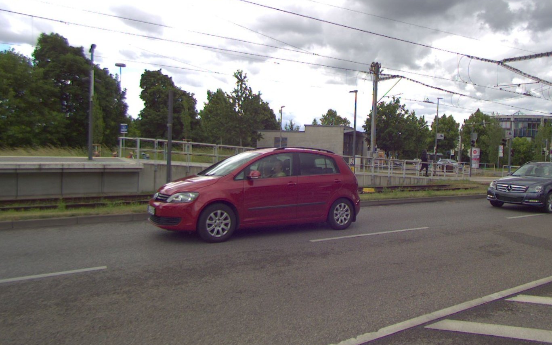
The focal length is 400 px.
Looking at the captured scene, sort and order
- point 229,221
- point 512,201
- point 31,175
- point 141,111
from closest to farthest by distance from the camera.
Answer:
point 229,221 → point 512,201 → point 31,175 → point 141,111

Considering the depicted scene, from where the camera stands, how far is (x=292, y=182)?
7.32 m

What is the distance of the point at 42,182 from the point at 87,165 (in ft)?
5.00

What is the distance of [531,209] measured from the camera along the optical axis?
1076 cm

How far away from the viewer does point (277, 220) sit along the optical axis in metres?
7.19

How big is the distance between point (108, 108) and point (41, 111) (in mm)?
6119

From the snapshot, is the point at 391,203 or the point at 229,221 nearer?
the point at 229,221

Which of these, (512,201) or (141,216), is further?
(512,201)

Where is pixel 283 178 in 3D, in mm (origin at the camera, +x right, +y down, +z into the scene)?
(142, 104, 7270)

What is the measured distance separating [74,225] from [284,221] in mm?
3931

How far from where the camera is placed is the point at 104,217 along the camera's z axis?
8.38 metres

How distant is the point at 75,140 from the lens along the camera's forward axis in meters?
36.6

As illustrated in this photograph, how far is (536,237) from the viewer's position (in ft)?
23.0

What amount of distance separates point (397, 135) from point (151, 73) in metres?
27.5

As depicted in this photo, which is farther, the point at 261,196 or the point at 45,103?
the point at 45,103

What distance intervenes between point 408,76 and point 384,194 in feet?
64.4

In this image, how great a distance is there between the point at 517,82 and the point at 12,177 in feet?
79.8

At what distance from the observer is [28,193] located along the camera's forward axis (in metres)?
13.6

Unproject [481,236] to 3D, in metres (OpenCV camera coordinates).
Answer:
(3.86, 1.15, 7.21)

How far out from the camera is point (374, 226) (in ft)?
26.1

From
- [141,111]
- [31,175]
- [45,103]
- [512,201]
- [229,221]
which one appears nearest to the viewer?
[229,221]

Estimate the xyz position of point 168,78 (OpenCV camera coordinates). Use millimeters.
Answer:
(-11849, -10113, 45120)

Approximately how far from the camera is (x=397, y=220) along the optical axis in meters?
8.62
